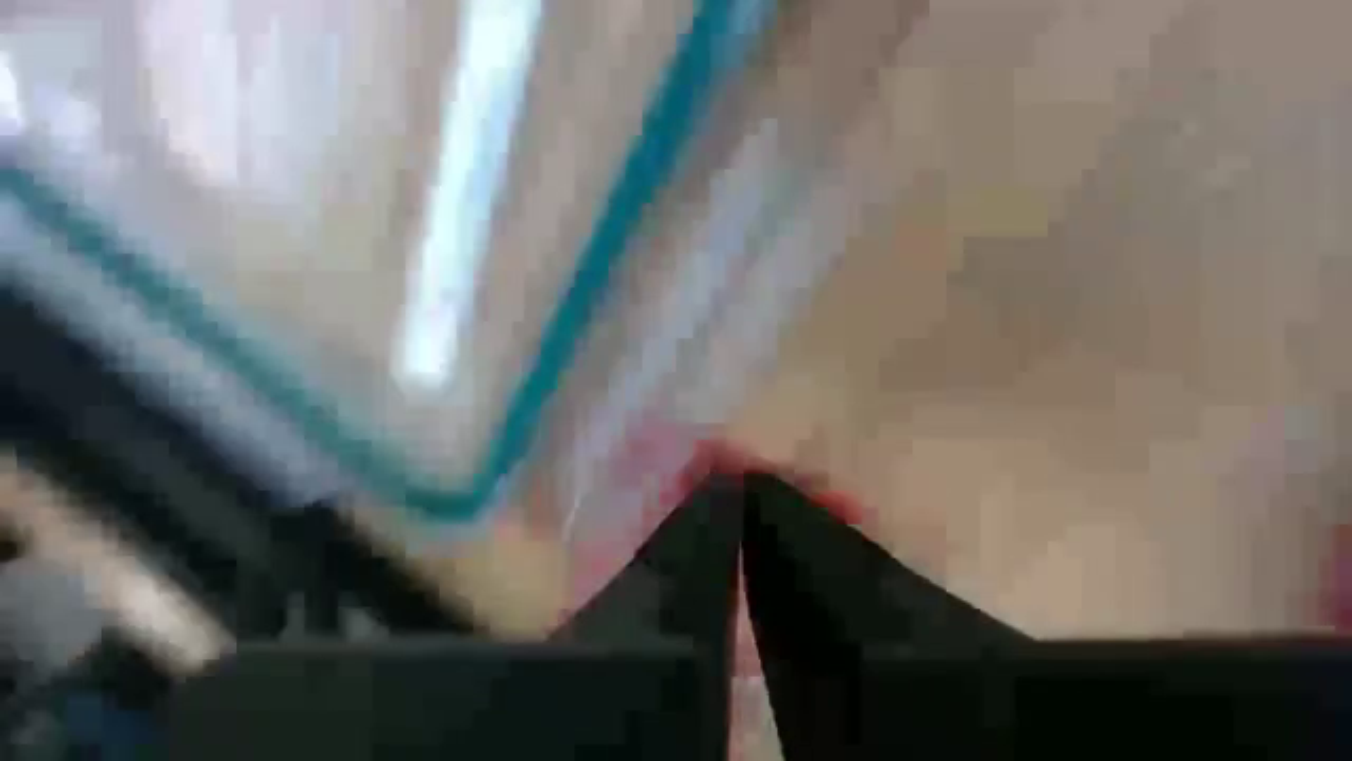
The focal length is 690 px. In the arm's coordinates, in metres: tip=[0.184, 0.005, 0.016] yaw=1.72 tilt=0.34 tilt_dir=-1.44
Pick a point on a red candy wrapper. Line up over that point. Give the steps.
Red candy wrapper: pixel (715, 453)
Where the gripper would land: (784, 434)
Gap right in the image ≈ -0.014 m
Gap up in the image ≈ -0.007 m
Image right, in the arm's axes = (cos(yaw), sin(yaw)) = (cos(1.72), sin(1.72)) = (-0.149, 0.989)
Image up, in the arm's axes = (-sin(yaw), cos(yaw)) = (-0.989, -0.149)
Move = gap right × image right + gap up × image up = -0.014 × (-0.149, 0.989) + (-0.007) × (-0.989, -0.149) = (0.009, -0.013) m
Goal = tip + move = (0.184, 0.005) + (0.009, -0.013) = (0.193, -0.008) m
Length of the move = √(0.009² + (-0.013)²) = 0.016 m
Lined up before moving (within 0.02 m)? 0.016 < 0.02, so yes
